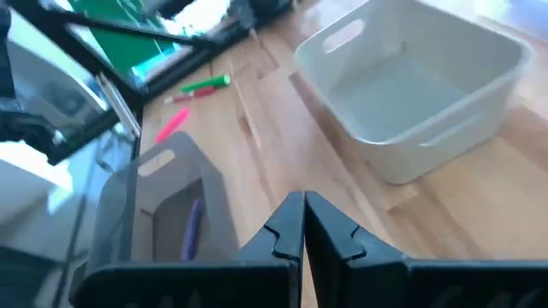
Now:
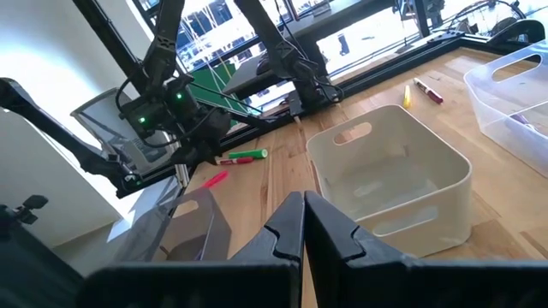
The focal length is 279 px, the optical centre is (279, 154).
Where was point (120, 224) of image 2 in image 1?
[57, 191]
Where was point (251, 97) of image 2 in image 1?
[177, 16]
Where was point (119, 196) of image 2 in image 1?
[52, 162]
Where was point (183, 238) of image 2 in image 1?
[165, 194]
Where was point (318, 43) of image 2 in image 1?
out of view
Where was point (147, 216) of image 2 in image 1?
[113, 181]
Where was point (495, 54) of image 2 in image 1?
out of view
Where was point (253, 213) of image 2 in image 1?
[240, 149]
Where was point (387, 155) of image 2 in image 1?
[380, 56]
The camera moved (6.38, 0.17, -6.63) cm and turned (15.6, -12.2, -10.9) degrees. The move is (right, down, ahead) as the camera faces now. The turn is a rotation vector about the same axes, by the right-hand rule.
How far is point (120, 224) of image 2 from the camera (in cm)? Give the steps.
Match in image 1: (57, 191)
Lens distortion: small
With the camera's turn undone = (57, 191) rotated by (-15.6, 12.2, 10.9) degrees = (123, 227)
Parallax in x = 123 - 120 = 3 px, too small to triangulate
Depth by eye ~ 288.0 cm
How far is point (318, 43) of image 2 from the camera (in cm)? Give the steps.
Match in image 1: out of view, so can't triangulate
Depth by eye ~ 109.0 cm
